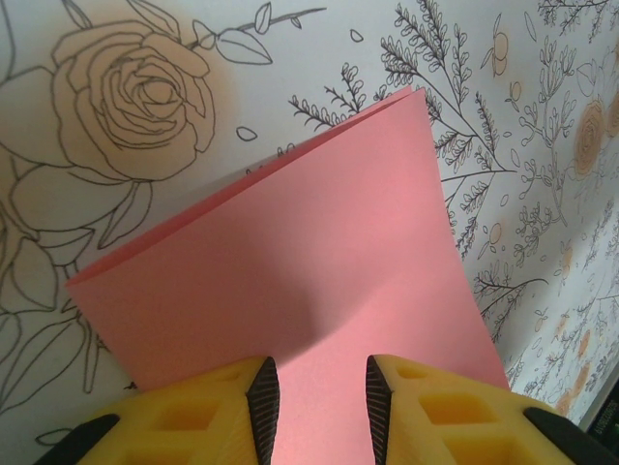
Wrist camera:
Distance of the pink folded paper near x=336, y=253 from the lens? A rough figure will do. around 10 centimetres
